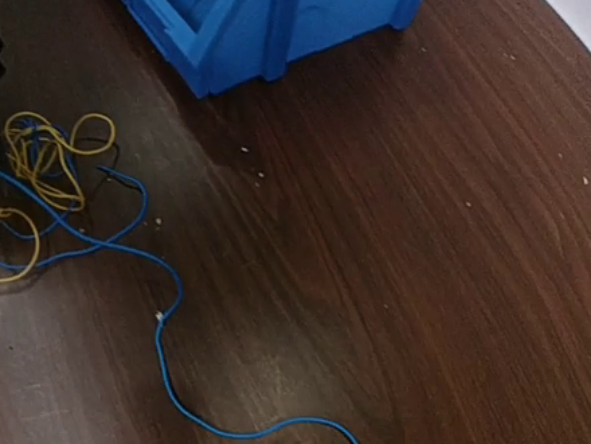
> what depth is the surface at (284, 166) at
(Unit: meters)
0.303m.
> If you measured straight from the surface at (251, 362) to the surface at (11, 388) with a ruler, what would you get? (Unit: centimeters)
About 14.6cm apart.
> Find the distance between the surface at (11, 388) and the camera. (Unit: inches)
The camera is 8.6in from the surface at (11, 388).
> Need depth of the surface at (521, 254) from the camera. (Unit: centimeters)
30.6cm from the camera.
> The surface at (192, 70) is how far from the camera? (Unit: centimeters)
Roughly 26.9cm.
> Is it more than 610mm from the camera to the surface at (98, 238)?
no
